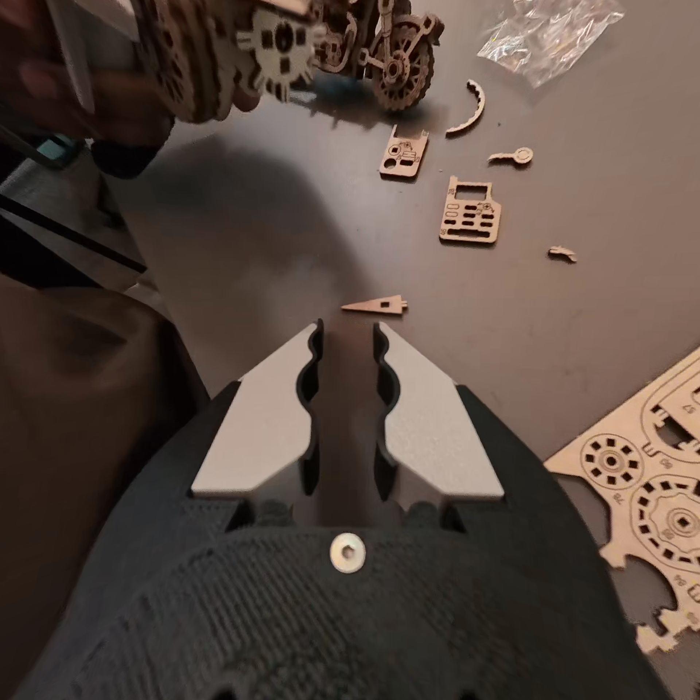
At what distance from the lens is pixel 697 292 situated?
129 mm

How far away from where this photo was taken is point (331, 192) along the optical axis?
17.9 centimetres

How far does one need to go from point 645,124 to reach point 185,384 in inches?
11.37

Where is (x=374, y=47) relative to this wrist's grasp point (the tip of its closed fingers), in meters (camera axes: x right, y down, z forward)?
(0.013, -0.152, 0.009)

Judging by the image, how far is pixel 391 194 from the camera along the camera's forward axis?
0.557 ft

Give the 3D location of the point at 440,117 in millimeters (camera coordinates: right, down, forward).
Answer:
(53, -136, 172)

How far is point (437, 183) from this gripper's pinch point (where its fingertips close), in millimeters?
94

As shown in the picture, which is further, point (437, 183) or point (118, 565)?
point (437, 183)

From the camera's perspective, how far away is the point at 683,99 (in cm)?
14.5

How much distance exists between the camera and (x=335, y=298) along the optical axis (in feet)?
0.54

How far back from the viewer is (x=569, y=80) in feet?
0.52

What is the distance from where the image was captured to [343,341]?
0.524ft

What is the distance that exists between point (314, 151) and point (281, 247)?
6.8cm

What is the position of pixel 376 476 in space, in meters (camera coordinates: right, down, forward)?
(0.013, 0.060, 0.139)

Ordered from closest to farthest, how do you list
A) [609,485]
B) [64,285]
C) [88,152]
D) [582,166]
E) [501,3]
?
1. [609,485]
2. [582,166]
3. [501,3]
4. [64,285]
5. [88,152]

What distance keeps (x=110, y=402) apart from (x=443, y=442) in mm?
176

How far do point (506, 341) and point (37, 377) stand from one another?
0.24m

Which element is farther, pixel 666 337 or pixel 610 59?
pixel 610 59

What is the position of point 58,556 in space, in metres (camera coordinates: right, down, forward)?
(-0.123, 0.088, 0.124)

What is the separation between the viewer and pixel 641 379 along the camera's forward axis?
12.8 centimetres

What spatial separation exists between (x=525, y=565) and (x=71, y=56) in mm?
187

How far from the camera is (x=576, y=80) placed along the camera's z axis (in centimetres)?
15.8

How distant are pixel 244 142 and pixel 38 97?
0.10 metres

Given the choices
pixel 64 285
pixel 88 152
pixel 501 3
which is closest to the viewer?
pixel 501 3

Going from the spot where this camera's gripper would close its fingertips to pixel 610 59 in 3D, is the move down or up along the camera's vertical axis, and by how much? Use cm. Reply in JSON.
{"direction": "up", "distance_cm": 14.0}

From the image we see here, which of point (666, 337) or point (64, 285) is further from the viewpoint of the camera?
point (64, 285)

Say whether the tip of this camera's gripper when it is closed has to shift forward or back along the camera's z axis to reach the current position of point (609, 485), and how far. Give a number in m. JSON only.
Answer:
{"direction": "back", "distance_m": 0.032}
